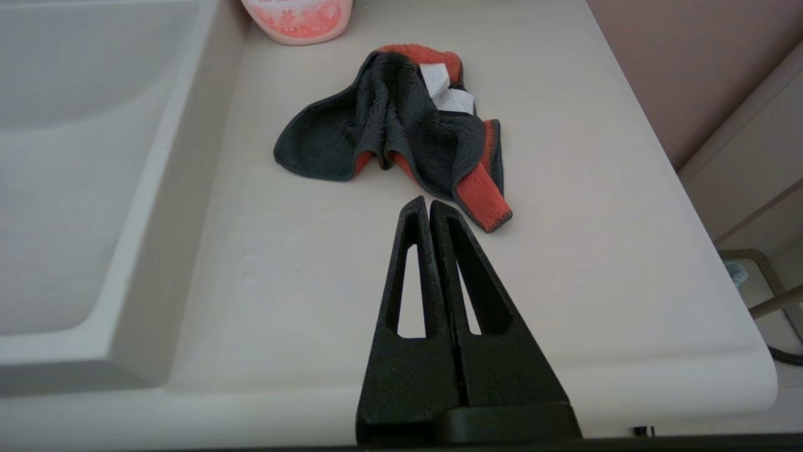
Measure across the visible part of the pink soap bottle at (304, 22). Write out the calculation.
True size ≈ 8.6 cm
Opposite edges: (256, 22), (347, 22)
Apparent size = 347 − 256 = 91 px
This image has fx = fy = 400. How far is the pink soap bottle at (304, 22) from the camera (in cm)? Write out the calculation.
Depth = focal length × true size / apparent size = 400 × 8.6 / 91 = 37.8 cm
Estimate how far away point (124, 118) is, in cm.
41.8
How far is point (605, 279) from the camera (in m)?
0.274
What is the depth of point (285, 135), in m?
0.320
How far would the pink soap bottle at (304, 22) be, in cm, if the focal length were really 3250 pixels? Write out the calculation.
Depth = focal length × true size / apparent size = 3250 × 8.6 / 91 = 307.1 cm
